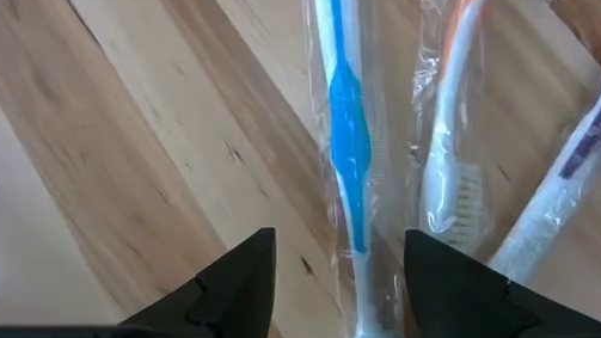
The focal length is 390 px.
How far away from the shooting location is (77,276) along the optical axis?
0.438ft

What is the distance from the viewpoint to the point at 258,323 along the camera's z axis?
0.089 m

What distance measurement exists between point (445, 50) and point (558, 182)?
5.4 cm

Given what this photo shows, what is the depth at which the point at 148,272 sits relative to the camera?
0.131 meters

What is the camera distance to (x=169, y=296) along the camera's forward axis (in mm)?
68

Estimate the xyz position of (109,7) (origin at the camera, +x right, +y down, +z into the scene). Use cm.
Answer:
(-7.1, -6.0, 14.8)

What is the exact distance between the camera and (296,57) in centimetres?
13.5

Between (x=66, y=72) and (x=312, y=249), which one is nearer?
(x=312, y=249)

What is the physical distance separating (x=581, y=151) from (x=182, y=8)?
14.2cm

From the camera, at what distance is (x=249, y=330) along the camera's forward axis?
0.081 metres

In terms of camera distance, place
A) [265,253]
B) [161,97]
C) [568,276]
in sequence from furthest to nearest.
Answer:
1. [161,97]
2. [568,276]
3. [265,253]

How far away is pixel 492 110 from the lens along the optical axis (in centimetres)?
12.4

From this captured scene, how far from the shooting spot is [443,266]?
8.1 centimetres

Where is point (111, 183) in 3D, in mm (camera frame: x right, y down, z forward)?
(-66, 5, 137)

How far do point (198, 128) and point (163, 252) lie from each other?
0.044m

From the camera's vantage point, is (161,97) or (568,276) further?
(161,97)

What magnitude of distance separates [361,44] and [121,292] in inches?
4.62

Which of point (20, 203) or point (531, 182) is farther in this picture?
point (20, 203)

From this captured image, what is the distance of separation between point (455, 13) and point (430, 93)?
0.094 feet

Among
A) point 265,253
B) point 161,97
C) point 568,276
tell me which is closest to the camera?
point 265,253

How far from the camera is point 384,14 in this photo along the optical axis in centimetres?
13.4

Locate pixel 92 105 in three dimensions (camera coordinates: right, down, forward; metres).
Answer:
(-0.075, -0.023, 0.143)

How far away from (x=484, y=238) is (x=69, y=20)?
16.7 centimetres
